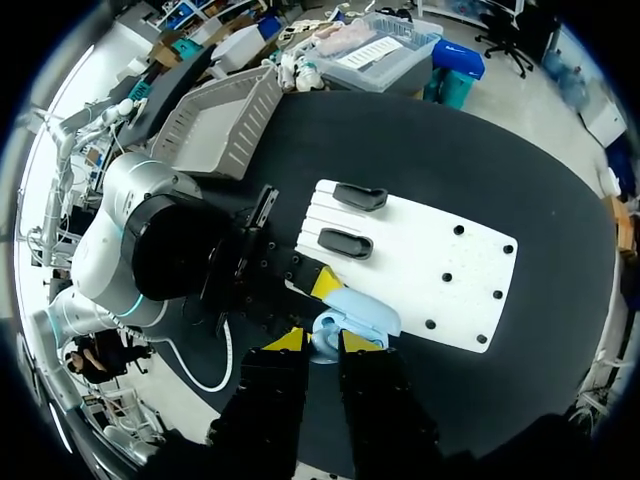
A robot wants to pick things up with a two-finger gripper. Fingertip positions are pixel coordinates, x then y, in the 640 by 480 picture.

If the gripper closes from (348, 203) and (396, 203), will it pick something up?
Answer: No

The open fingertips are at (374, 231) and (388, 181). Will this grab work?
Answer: Yes

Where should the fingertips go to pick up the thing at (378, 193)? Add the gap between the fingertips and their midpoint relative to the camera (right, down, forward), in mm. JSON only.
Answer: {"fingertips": [[355, 218], [366, 183]], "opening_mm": 49, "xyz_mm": [47, -64, 260]}

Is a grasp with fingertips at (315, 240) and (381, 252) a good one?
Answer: Yes

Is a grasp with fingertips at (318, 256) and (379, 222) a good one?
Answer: No

